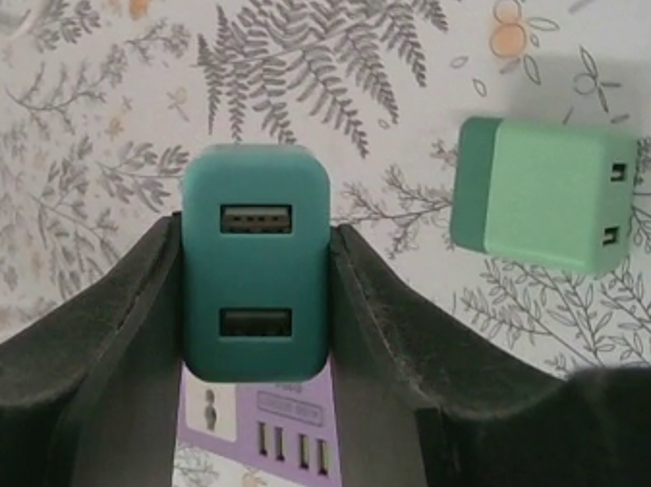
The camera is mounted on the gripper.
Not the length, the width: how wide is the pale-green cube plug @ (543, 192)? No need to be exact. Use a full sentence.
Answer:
Width-wise, the pale-green cube plug @ (543, 192) comes in at 2 inches.
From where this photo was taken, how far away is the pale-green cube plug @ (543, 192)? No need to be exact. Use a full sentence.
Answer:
In this image, the depth of the pale-green cube plug @ (543, 192) is roughly 8 inches.
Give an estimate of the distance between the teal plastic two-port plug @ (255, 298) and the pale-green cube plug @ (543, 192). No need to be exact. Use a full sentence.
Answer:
The Euclidean distance from the teal plastic two-port plug @ (255, 298) to the pale-green cube plug @ (543, 192) measures 5 inches.
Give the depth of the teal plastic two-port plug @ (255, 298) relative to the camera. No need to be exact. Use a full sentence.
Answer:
Measured from the camera, the teal plastic two-port plug @ (255, 298) is 5 inches away.
